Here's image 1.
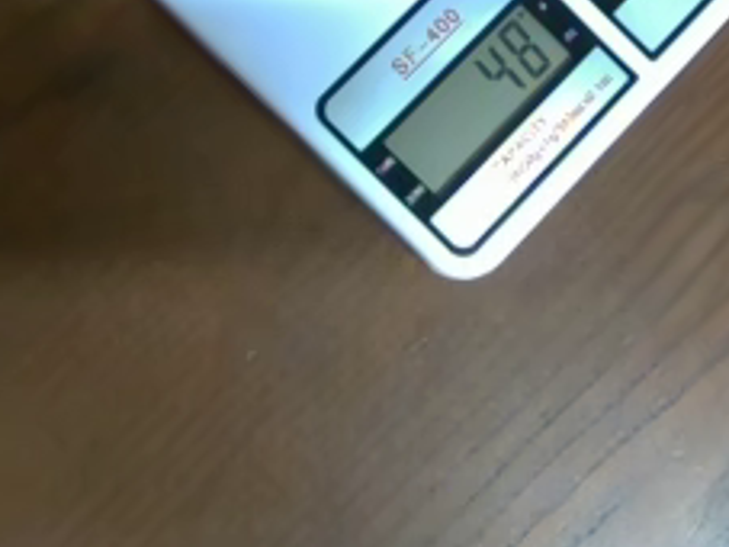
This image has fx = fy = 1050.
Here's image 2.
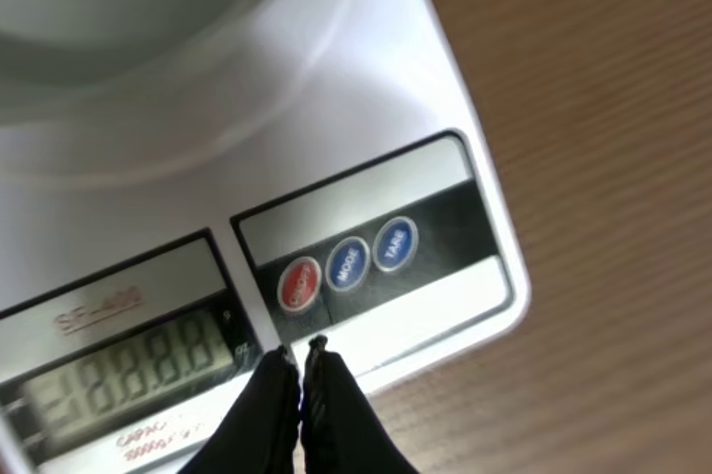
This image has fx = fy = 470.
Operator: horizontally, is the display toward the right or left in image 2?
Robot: Left
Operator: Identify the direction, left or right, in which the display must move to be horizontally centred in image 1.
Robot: Left
